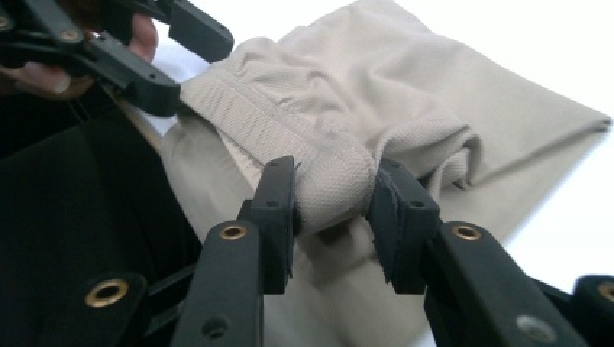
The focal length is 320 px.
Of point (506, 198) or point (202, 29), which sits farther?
point (202, 29)

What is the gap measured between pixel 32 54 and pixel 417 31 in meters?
0.211

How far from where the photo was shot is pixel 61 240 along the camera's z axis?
0.247m

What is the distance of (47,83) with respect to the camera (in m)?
0.158

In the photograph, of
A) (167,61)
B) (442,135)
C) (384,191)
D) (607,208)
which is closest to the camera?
(384,191)

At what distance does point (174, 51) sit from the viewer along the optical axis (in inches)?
10.07

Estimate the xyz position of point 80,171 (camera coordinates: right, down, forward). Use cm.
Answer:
(-20.5, -0.2, 28.4)

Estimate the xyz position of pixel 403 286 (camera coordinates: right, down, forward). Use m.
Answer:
(0.025, 0.029, 0.080)

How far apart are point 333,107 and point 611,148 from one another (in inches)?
5.77

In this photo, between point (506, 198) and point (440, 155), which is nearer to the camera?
point (440, 155)

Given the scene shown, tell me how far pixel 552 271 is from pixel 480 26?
21.3 centimetres

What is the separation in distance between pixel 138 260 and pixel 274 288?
0.735ft

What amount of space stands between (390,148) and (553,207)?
9.1cm

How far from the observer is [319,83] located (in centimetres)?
16.6

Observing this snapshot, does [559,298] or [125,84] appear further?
[125,84]

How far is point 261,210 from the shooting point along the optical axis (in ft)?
0.241

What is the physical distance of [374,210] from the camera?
94mm

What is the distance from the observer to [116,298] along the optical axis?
0.055 meters

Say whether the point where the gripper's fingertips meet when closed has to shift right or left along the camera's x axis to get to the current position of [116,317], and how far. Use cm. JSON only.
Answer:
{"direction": "left", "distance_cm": 4.0}

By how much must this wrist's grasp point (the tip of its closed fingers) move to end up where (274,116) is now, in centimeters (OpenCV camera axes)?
(-2.2, -3.0, 1.6)

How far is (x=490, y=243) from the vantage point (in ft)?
0.218

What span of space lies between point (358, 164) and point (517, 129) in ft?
0.424

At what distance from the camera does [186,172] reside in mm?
170

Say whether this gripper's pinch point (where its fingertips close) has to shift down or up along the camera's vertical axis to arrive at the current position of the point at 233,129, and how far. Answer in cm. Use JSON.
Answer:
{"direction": "up", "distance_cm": 2.5}

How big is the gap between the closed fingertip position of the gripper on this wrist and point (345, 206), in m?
0.019

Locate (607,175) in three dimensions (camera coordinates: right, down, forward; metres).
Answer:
(0.146, 0.001, 0.152)

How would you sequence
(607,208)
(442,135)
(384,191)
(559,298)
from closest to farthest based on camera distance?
(559,298), (384,191), (442,135), (607,208)
